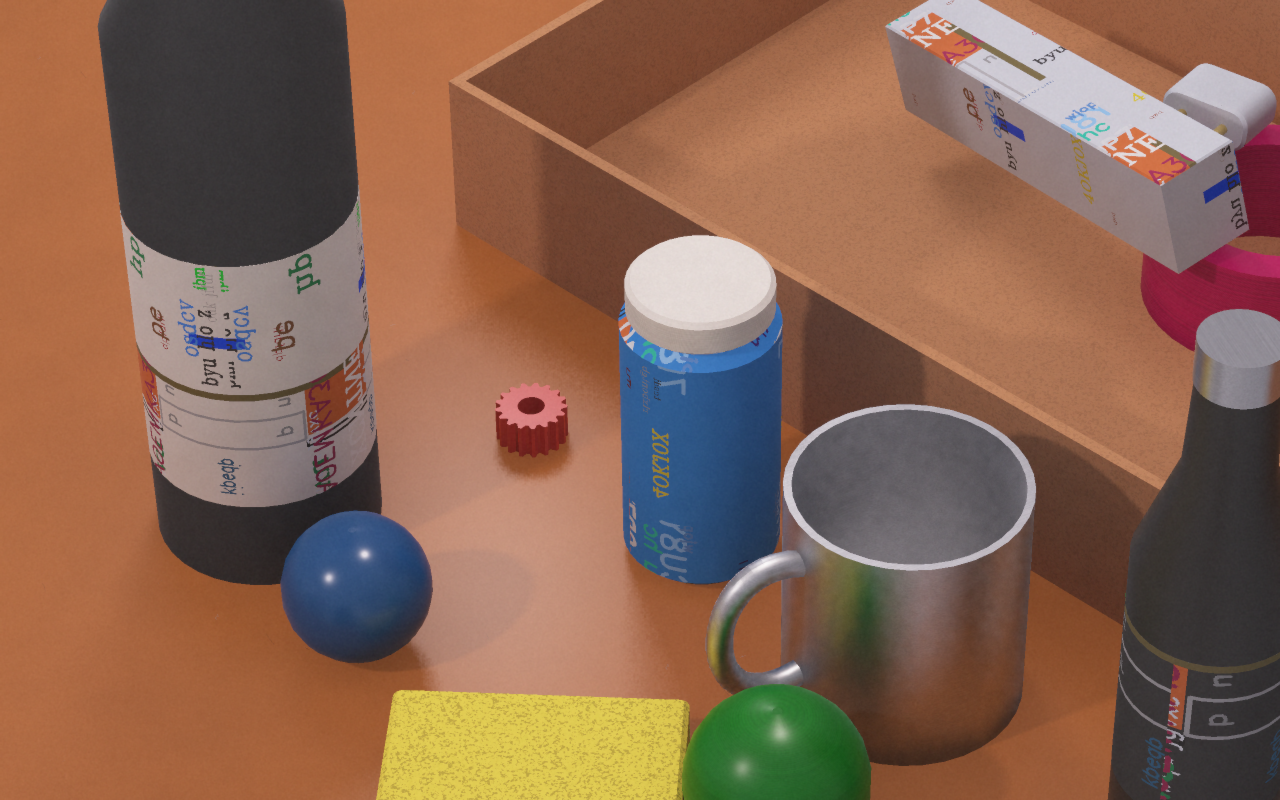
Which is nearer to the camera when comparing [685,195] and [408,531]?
[408,531]

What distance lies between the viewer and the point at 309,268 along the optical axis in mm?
1429

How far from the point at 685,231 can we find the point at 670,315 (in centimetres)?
14.6

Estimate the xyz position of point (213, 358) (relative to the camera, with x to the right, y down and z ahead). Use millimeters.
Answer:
(-156, -15, 1445)

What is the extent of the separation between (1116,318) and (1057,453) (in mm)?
173

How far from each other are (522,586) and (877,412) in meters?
0.165

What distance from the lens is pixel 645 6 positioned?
1710mm

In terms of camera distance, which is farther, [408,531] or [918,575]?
[408,531]

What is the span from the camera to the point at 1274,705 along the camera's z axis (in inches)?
52.36

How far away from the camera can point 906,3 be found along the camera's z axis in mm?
1809

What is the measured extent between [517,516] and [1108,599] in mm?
233

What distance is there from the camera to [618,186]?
62.62 inches

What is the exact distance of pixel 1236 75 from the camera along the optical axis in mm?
1644

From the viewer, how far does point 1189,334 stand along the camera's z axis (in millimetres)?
1609

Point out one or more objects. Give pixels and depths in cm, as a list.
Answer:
- gear [531,420]: 156.6 cm
- plug [1224,102]: 162.6 cm

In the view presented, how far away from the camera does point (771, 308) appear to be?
1.444m

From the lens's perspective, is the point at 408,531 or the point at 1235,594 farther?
the point at 408,531

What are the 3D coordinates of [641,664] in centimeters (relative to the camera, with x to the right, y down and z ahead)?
(0.1, 9.9, 147.9)
